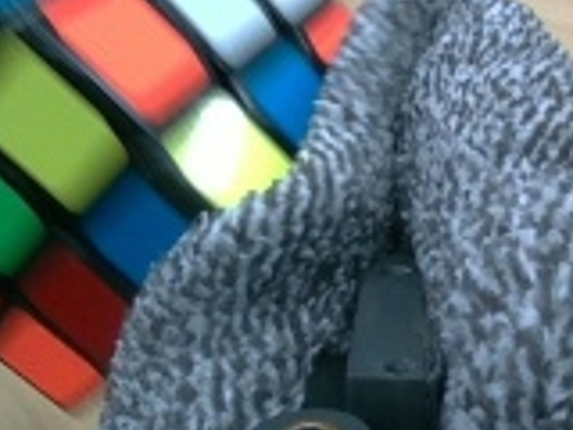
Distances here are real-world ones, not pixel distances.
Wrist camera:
[request] how far apart pixel (x=388, y=252) and pixel (x=173, y=249)
Reply in plain English.
[reply] As the crow flies, pixel (x=388, y=252) to pixel (x=173, y=249) is 2.7 centimeters.
[request] Using depth, how far is pixel (x=34, y=141) from pixel (x=431, y=202)? Reply in plain English.
[reply] The vector from pixel (x=34, y=141) to pixel (x=431, y=202) has a length of 5.1 centimeters.
[request] How far away from the viewer does pixel (x=34, y=141) sit? Reply in plain English.
[reply] The estimated depth of pixel (x=34, y=141) from the camera is 10.7 centimeters.
[request] How far from the camera would you say pixel (x=431, y=202) is? Reply in plain English.
[reply] The image puts pixel (x=431, y=202) at a depth of 9.0 centimeters.
